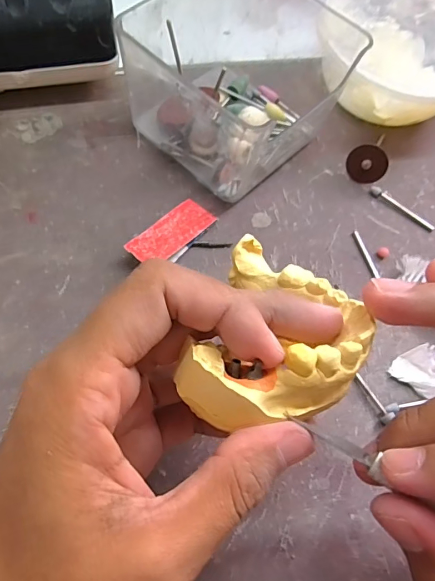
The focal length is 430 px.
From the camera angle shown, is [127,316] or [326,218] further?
[326,218]

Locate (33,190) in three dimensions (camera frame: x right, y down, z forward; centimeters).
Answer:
(-10.4, -5.6, 23.7)

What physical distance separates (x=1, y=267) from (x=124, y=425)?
0.399 ft

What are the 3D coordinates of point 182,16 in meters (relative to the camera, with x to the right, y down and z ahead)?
(-0.020, -0.149, 0.244)

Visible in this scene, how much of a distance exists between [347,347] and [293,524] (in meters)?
0.098

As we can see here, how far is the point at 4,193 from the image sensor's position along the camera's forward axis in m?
0.232

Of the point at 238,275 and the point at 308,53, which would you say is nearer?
the point at 238,275

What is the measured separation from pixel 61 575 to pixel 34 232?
171mm

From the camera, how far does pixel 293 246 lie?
0.244m

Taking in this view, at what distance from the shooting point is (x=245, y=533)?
0.574ft

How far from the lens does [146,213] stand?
24.1 centimetres

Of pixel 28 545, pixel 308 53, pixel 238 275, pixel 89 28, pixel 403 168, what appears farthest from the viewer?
pixel 403 168

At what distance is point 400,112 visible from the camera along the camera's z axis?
10.58 inches

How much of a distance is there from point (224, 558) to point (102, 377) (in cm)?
11.1

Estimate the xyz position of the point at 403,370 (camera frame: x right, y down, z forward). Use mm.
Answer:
(90, 40, 216)

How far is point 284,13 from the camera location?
25.3 centimetres

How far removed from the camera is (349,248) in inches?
9.82

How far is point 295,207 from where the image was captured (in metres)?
0.257

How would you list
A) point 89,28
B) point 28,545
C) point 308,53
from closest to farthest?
point 28,545 < point 89,28 < point 308,53

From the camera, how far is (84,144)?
0.835ft

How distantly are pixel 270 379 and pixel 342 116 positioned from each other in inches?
8.93

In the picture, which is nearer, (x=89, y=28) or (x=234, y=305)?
(x=234, y=305)

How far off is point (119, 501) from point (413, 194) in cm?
24.6
